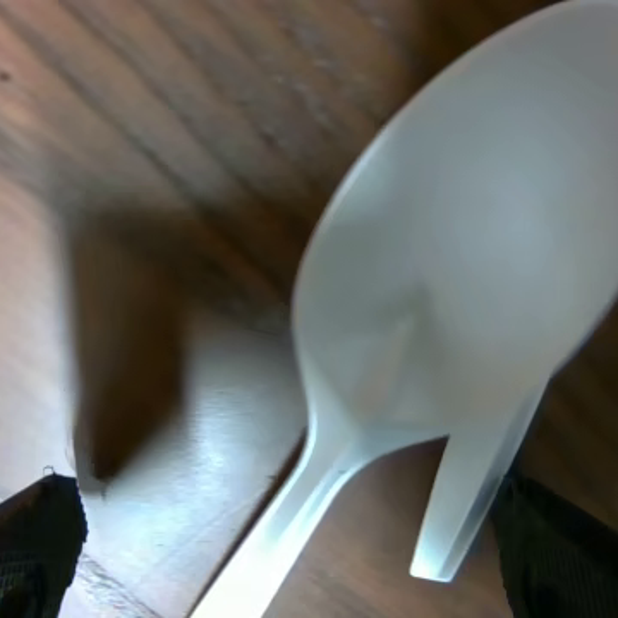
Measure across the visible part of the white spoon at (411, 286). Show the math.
Actual size ≈ 4.3 cm
Endpoints: (316, 230), (555, 371)
Size in pixels = √((555 − 316)² + (371 − 230)²) = 277 px
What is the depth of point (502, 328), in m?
0.082
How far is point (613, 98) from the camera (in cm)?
7.1
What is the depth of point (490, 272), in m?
0.079
